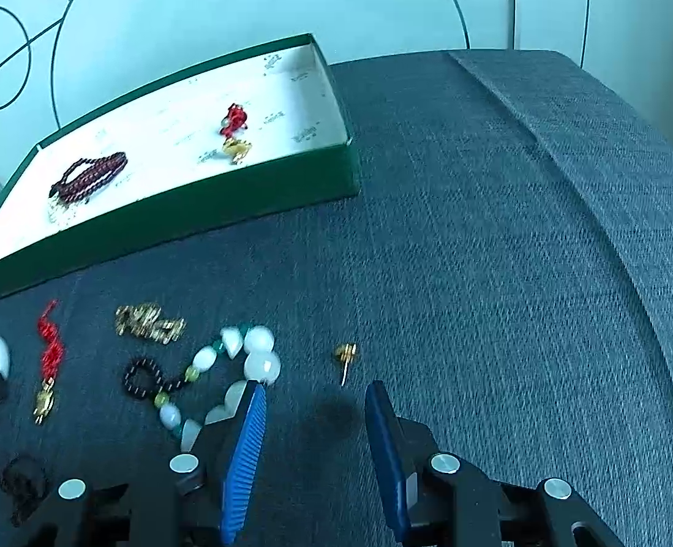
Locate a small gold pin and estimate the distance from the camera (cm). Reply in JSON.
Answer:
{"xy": [346, 358], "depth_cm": 14.5}

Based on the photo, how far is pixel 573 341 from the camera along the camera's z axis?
0.135 meters

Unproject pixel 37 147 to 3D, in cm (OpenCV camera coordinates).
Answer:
(-33.9, -15.4, 31.5)

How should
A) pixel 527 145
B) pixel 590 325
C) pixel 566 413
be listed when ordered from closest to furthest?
1. pixel 566 413
2. pixel 590 325
3. pixel 527 145

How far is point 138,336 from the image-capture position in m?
0.169

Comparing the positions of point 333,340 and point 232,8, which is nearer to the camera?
point 333,340

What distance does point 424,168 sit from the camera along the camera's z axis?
0.210 m

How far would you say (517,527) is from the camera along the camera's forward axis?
61 mm

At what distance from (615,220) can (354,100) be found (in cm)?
20.3

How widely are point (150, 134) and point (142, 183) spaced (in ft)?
0.285

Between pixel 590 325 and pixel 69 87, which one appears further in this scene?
pixel 69 87

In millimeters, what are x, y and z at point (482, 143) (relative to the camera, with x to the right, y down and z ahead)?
(94, -85, 220)

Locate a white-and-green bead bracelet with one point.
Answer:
(224,382)

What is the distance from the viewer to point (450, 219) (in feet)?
0.603

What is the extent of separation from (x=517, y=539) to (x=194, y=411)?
128mm

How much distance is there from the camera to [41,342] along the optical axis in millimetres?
178

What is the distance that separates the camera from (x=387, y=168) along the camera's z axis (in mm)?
214

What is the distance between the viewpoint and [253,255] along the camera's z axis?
0.188 metres

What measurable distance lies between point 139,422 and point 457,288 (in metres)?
0.152
